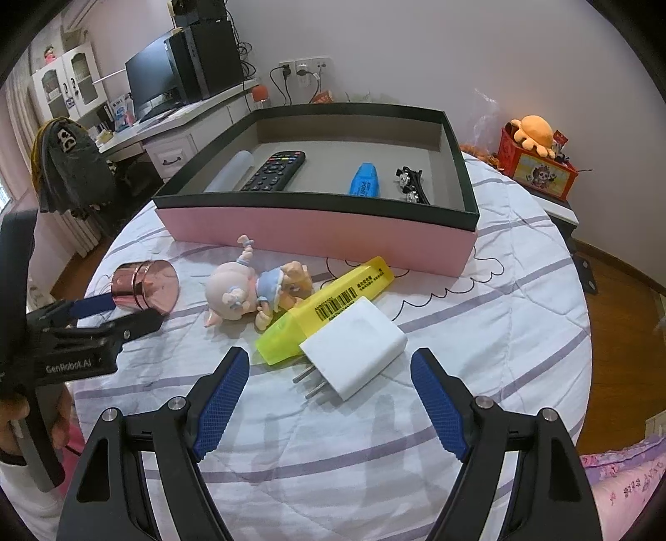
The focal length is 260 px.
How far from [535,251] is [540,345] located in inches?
3.82

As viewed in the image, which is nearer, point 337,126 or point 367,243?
point 367,243

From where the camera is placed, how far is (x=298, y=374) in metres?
0.149

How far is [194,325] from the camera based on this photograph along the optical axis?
17.6 centimetres

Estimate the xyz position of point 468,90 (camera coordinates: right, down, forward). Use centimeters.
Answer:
(55.9, -77.9, 69.2)

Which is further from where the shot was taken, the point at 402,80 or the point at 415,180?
the point at 402,80

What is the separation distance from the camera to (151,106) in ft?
3.452

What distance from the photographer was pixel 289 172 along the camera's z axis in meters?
0.260

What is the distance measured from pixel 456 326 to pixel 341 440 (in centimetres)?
10.2

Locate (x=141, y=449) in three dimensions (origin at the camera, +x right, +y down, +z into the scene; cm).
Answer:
(-6.4, 5.7, 5.7)

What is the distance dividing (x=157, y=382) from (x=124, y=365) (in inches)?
1.81

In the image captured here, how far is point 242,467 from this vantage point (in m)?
0.115

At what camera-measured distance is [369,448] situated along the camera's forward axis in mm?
117

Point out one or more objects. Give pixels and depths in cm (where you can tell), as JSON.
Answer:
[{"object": "draped chair", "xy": [71, 162]}, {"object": "blue highlighter", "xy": [366, 179], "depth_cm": 22.7}, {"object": "black hair clip", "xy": [412, 183], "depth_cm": 22.4}, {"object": "pig figurine", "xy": [250, 296], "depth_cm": 16.3}, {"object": "remote", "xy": [275, 171], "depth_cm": 25.5}, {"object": "yellow highlighter", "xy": [329, 304], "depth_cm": 15.9}]

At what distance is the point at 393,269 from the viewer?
0.187 meters

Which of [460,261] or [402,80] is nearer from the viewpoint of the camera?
[460,261]

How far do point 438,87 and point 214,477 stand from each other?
1.219 metres

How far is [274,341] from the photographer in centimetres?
15.0
